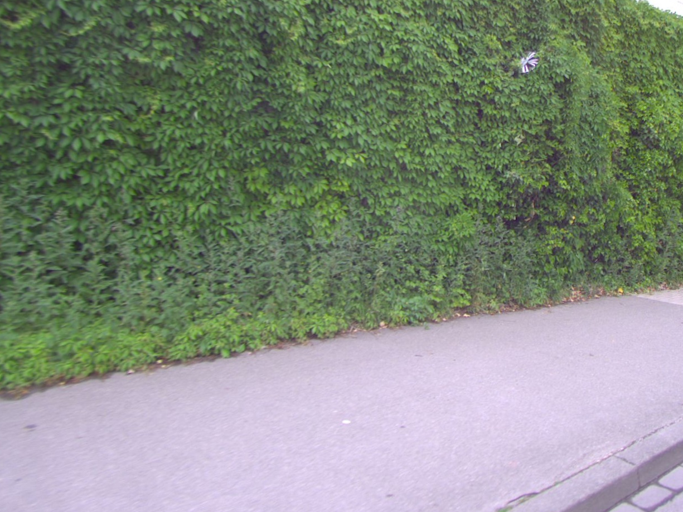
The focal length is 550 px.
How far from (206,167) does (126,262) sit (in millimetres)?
1168

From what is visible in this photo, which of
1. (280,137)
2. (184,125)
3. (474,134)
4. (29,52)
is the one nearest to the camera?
(29,52)

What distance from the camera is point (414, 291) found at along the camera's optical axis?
682 cm

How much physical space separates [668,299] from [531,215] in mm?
2504

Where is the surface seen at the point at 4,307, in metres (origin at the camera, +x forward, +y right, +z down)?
(4.60, -2.54, 0.37)

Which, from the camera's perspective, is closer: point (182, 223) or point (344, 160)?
point (182, 223)

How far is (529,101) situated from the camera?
24.5 ft

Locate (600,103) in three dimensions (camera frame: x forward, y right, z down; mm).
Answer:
(8122, 4036, -2293)

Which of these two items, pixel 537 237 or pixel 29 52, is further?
pixel 537 237

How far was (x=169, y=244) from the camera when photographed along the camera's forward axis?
569cm

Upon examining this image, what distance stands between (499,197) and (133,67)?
4.83 meters

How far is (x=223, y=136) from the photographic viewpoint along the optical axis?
5.77 m

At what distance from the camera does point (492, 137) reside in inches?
294

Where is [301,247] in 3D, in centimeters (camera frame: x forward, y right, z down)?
(646, -44, -9)

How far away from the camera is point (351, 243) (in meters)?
6.37

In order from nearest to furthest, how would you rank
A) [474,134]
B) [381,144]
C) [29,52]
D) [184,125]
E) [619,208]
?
[29,52]
[184,125]
[381,144]
[474,134]
[619,208]

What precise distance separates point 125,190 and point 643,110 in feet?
28.4

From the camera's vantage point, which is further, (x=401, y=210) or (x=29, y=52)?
(x=401, y=210)

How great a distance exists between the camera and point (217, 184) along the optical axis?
18.6 feet

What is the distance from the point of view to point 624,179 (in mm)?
8491

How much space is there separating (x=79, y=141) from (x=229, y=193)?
139 cm

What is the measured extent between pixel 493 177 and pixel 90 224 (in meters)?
5.01

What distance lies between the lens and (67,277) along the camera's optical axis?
519cm
